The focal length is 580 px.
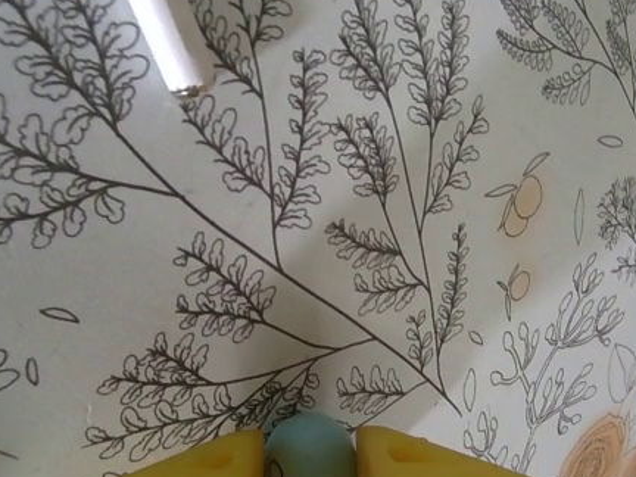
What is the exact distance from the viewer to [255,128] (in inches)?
3.15

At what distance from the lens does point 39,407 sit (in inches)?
2.88

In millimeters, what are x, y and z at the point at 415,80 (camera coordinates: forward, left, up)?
(95, -16, 26)

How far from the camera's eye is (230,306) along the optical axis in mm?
86

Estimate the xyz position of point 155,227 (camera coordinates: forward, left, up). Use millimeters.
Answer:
(75, 22, 1)

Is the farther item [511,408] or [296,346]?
[511,408]

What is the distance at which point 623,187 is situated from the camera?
143mm

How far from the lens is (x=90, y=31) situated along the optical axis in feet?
0.21

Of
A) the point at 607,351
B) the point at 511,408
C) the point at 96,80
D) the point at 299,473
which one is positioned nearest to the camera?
the point at 96,80

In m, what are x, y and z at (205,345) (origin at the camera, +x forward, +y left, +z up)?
(0.085, 0.017, -0.016)

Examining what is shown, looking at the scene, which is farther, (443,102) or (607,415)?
(607,415)

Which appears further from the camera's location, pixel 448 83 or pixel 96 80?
pixel 448 83

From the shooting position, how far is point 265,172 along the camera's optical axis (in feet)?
0.27

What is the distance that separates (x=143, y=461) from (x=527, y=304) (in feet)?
0.29

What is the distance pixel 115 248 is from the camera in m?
0.07

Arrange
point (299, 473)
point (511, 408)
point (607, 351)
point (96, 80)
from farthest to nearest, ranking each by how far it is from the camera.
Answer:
point (607, 351), point (511, 408), point (299, 473), point (96, 80)

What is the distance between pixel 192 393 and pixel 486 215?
66 mm

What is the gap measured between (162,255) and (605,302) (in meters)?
0.12

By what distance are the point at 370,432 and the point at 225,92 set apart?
5.4 cm

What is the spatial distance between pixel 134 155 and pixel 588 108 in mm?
99

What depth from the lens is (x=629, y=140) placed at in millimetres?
138

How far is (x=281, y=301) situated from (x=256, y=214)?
1.5cm

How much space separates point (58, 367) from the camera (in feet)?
0.24
